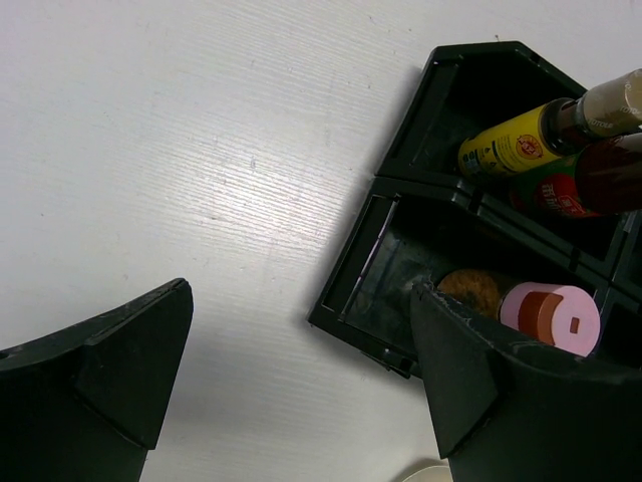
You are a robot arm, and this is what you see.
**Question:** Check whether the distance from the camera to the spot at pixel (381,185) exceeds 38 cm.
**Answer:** no

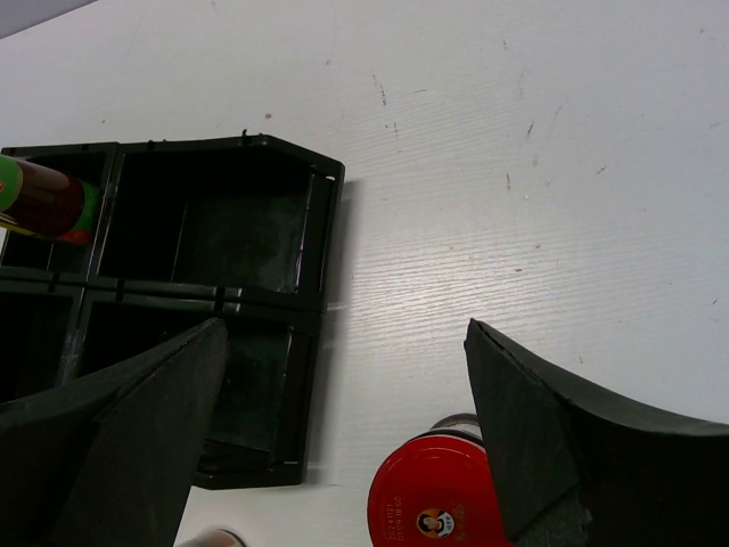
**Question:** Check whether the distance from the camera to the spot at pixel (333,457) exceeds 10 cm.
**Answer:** yes

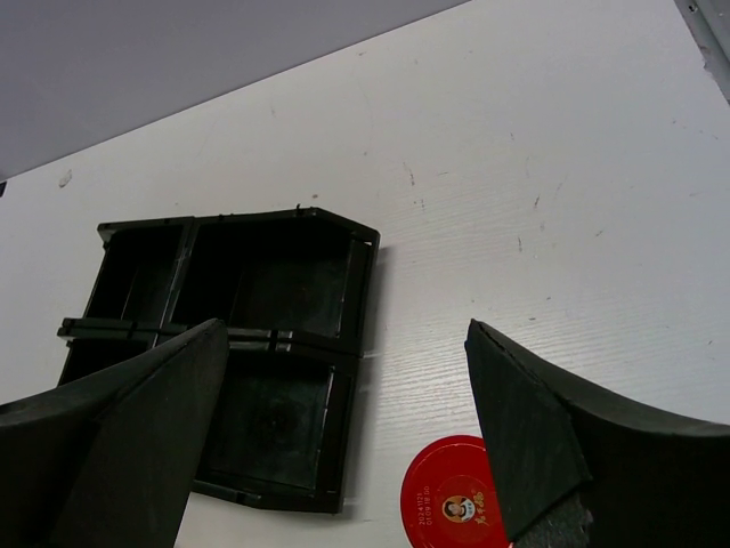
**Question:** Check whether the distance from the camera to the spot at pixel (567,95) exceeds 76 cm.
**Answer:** no

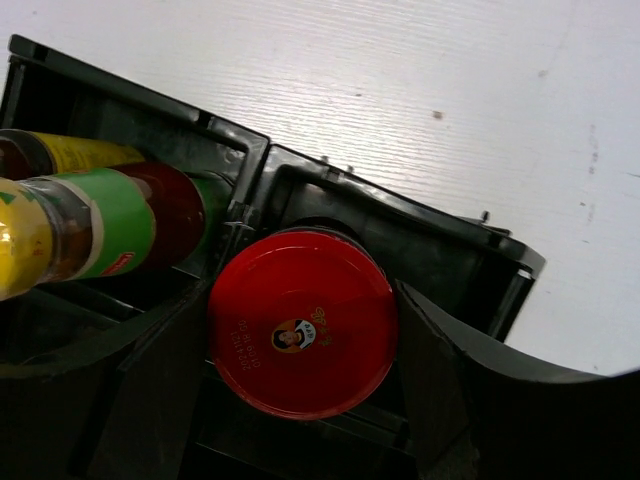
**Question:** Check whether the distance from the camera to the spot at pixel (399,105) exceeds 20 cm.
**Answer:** yes

